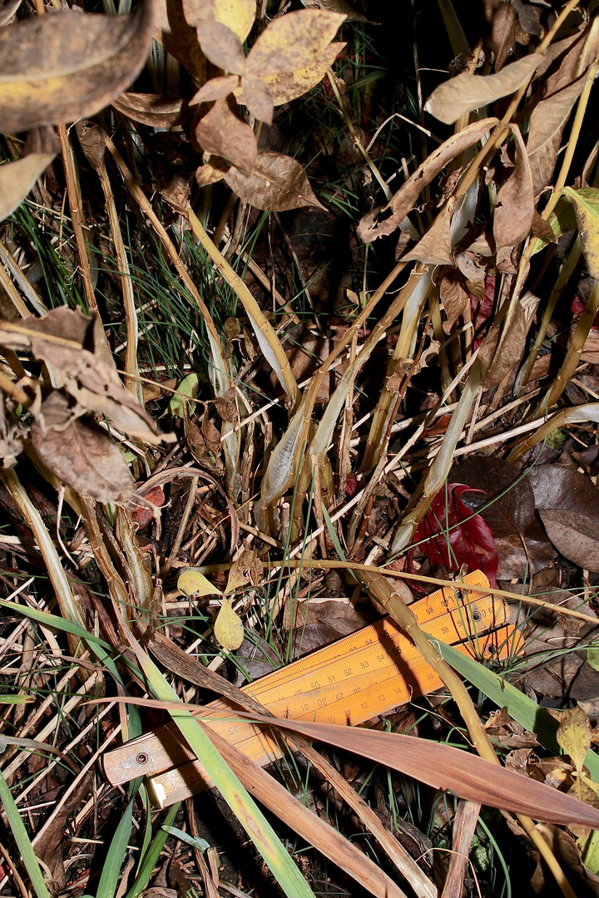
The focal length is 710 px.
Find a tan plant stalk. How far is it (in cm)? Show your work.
Position in the image: (391, 370)
Endpoints: (363, 472), (421, 266)
Apparent size = √((421 - 363)² + (472 - 266)²) = 214 px
Physical size ≈ 11.0 cm
Distance = focal length × physical size / apparent size = 710 × 11.0 / 214 = 36.5 cm
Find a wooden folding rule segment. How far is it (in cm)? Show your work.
Position in the image: (326, 689)
Endpoints: (114, 783), (506, 607)
Apparent size = √((506 - 114)² + (783 - 607)²) = 430 px
Physical size ≈ 23.0 cm
Distance = focal length × physical size / apparent size = 710 × 23.0 / 430 = 38.0 cm
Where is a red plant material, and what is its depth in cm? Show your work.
Position in the image: (457, 535)
Endpoints: (433, 500), (493, 585)
Apparent size = √((493 - 433)² + (585 - 500)²) = 104 px
Physical size ≈ 6.1 cm
Distance = focal length × physical size / apparent size = 710 × 6.1 / 104 = 41.6 cm
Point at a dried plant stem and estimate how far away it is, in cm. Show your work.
Position in the image: (125, 288)
Endpoints: (103, 159), (141, 403)
Apparent size = √((141 - 103)² + (403 - 159)²) = 247 px
Physical size ≈ 11.9 cm
Distance = focal length × physical size / apparent size = 710 × 11.9 / 247 = 34.2 cm
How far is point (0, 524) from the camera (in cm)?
42.1
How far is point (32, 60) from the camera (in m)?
0.19
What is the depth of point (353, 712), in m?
0.38
